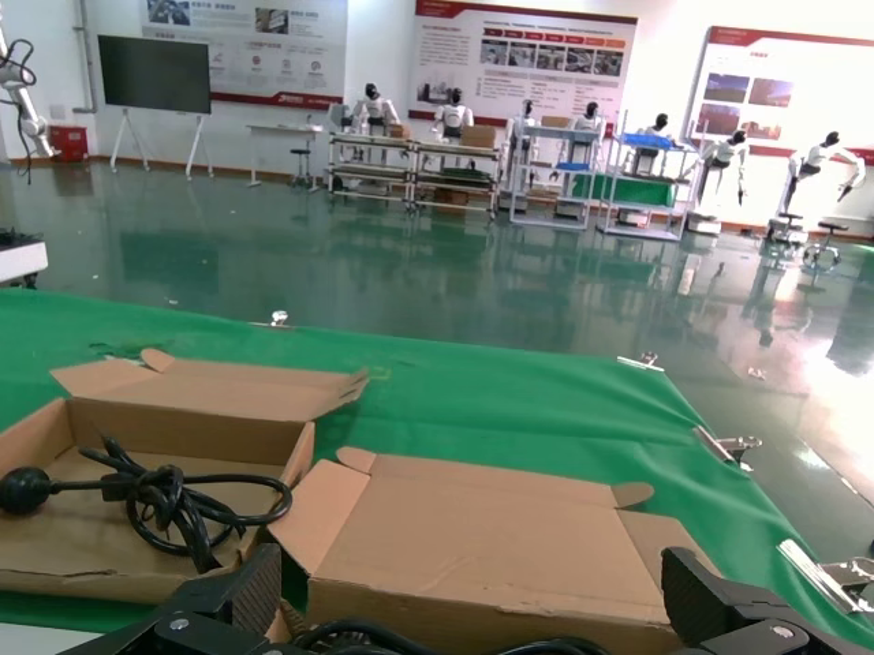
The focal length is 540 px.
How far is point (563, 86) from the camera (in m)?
5.817
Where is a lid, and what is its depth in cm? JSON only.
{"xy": [210, 388], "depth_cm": 61.2}
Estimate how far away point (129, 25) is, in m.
5.710
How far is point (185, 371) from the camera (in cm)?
67.1
